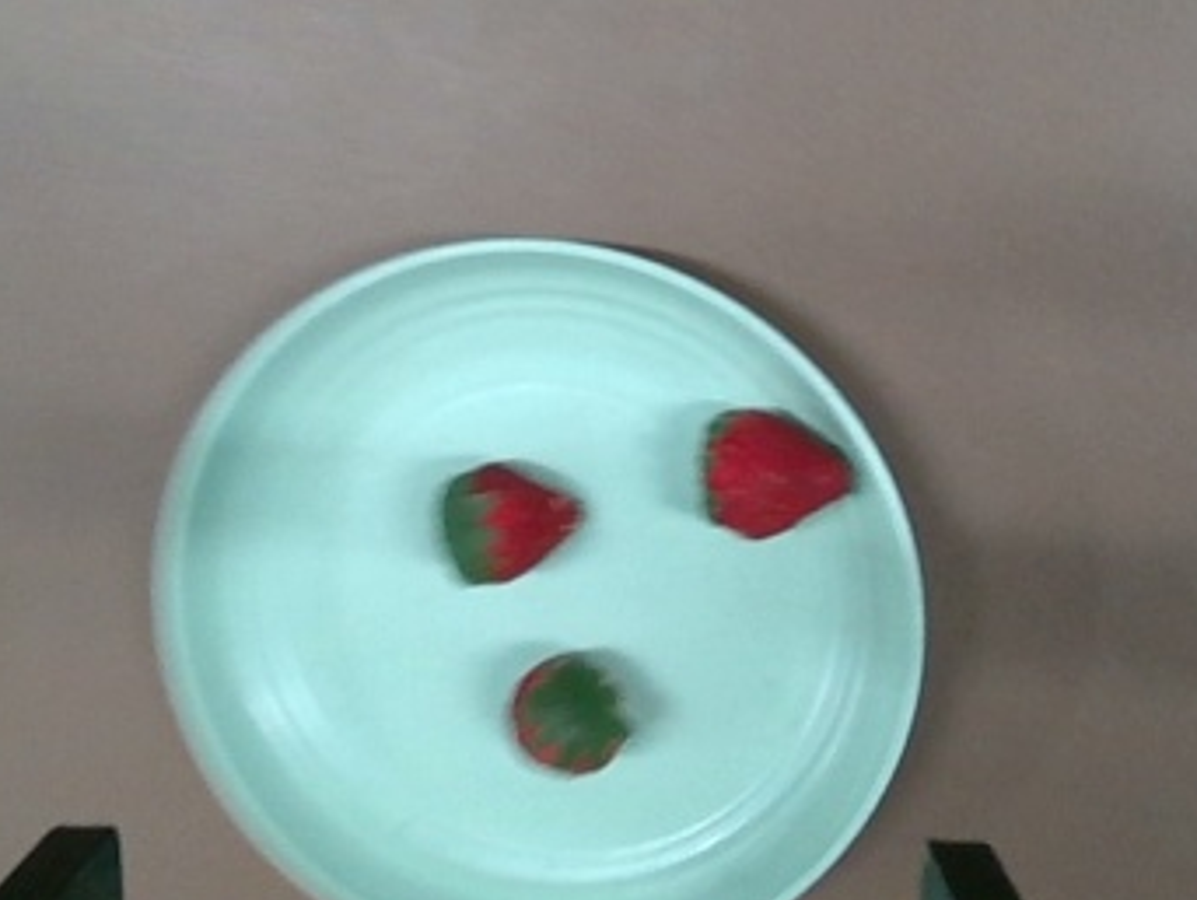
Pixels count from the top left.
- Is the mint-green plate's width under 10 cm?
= No.
